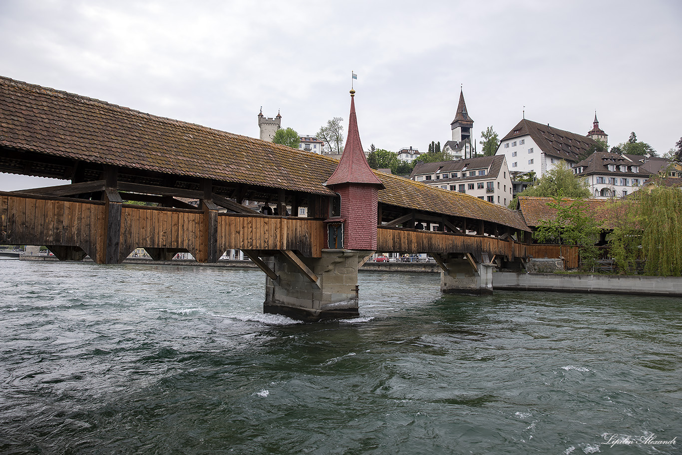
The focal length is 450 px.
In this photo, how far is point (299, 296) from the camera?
14.1m

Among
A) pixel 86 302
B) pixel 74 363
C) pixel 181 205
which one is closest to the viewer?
pixel 74 363

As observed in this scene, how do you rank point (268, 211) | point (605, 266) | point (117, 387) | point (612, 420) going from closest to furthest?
1. point (612, 420)
2. point (117, 387)
3. point (268, 211)
4. point (605, 266)

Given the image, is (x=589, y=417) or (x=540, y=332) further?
(x=540, y=332)

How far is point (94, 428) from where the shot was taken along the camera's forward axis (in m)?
5.86

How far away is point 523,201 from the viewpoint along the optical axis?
31.2 metres

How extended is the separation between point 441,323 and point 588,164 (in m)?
51.6

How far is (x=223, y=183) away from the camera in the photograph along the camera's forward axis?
1215 cm

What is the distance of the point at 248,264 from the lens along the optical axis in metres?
51.1

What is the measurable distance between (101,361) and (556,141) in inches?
2649

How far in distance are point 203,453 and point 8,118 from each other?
260 inches

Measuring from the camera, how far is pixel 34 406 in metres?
6.67

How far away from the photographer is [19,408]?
6598mm

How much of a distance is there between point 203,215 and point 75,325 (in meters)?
6.47

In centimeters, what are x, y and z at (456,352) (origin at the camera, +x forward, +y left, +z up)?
(1023, -260, -282)

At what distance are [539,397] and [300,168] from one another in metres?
8.76

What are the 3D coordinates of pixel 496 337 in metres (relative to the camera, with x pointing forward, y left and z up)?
(11.92, -4.08, -2.90)

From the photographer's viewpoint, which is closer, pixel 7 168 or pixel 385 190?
pixel 7 168

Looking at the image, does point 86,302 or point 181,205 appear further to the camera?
point 86,302

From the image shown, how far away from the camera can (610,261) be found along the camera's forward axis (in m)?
26.8

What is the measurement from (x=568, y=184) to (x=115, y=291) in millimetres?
38761

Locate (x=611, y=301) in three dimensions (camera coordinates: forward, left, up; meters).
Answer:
(19.97, -11.91, -3.28)

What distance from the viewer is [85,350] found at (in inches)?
403
